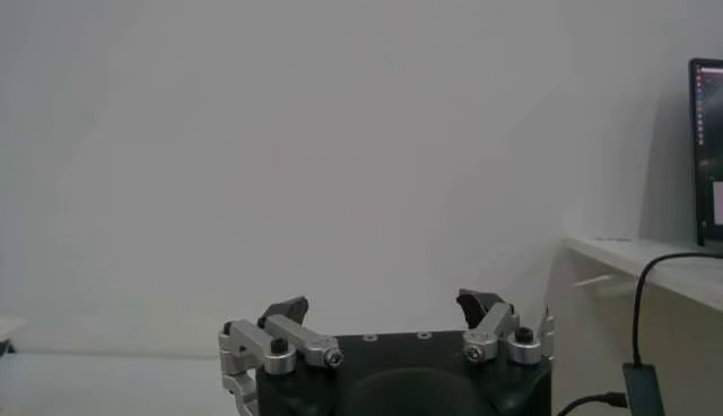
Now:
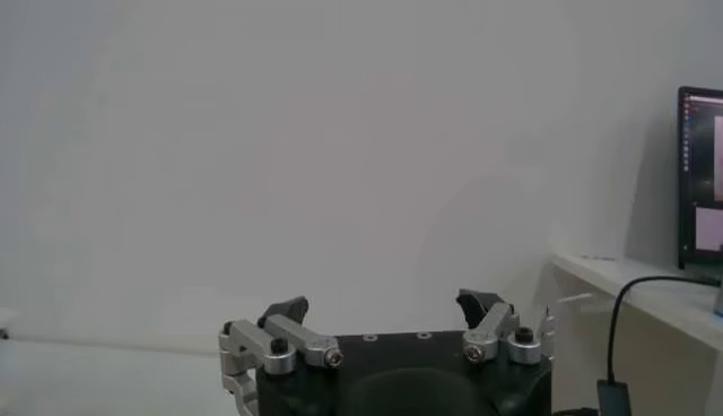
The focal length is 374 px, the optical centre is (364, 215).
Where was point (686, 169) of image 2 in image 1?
[701, 143]
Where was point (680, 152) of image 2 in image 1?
[694, 126]
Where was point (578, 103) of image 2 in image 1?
[586, 81]
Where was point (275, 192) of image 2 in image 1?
[279, 188]
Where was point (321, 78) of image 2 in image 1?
[320, 69]
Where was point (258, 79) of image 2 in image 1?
[256, 73]
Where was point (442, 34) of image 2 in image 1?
[442, 17]
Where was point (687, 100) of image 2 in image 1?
[699, 72]
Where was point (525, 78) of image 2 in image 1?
[530, 58]
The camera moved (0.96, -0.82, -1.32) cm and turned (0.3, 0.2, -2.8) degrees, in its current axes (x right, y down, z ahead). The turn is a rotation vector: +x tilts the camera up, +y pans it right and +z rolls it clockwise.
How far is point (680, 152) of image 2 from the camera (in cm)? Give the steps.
Match in image 1: (694, 126)
Lens distortion: small
Without the rotation = (694, 126) rotated by (-0.3, -0.2, 2.8) degrees = (695, 144)
Disparity in x = 695 - 680 = 15 px
Pixels from centre = 695 - 364 = 331 px
Depth = (focal length · move right - pixels from centre · move ahead) / disparity = (374 · 0.96 - 331 · (-1.32)) / 15 = (359.04 - (-436.92)) / 15 = 795.96 / 15 = 53.1 cm
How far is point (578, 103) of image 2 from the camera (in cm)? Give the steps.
Match in image 1: (586, 81)
Lens distortion: small
Without the rotation = (586, 81) rotated by (-0.3, -0.2, 2.8) degrees = (590, 94)
Disparity in x = 590 - 578 = 12 px
Pixels from centre = 590 - 364 = 226 px
Depth = (focal length · move right - pixels from centre · move ahead) / disparity = (374 · 0.96 - 226 · (-1.32)) / 12 = (359.04 - (-298.32)) / 12 = 657.36 / 12 = 54.8 cm
